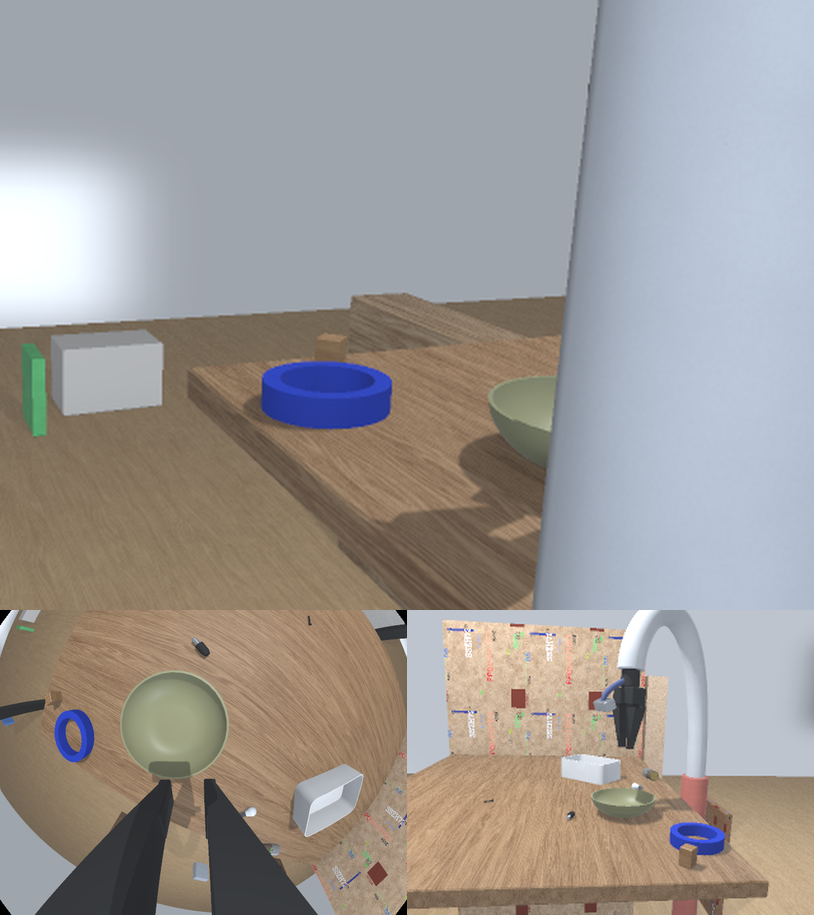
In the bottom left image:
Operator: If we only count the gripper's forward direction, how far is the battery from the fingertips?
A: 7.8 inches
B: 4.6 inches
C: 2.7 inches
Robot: B
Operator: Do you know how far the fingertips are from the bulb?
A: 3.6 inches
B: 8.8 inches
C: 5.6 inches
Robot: B
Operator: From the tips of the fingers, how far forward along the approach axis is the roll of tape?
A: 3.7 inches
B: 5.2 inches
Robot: B
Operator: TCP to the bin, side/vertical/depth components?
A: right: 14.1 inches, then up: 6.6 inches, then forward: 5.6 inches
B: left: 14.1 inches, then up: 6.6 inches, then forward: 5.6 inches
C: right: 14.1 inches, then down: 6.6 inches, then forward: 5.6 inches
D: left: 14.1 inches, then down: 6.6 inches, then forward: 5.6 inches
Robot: C
